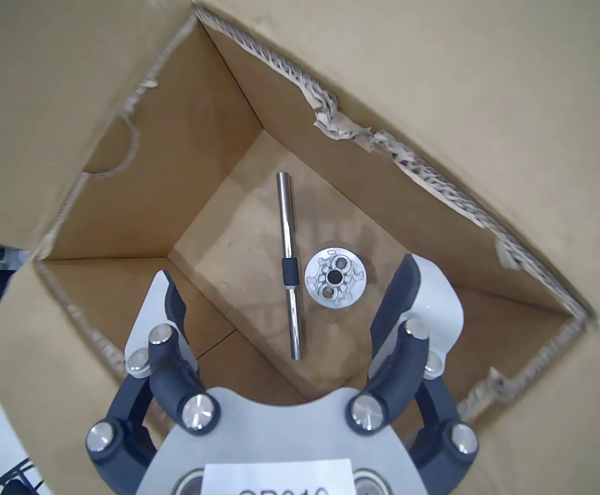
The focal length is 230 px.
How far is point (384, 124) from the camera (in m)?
0.120
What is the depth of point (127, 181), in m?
0.195
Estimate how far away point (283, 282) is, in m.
0.285
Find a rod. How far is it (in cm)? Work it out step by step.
Position in the image: (284, 181)
Edges: (282, 172), (298, 359)
Apparent size = sqrt((298 - 282)**2 + (359 - 172)**2) = 188 px
Actual size ~ 22.5 cm
Depth = focal length * actual size / apparent size = 230 * 22.5 / 188 = 27.5 cm
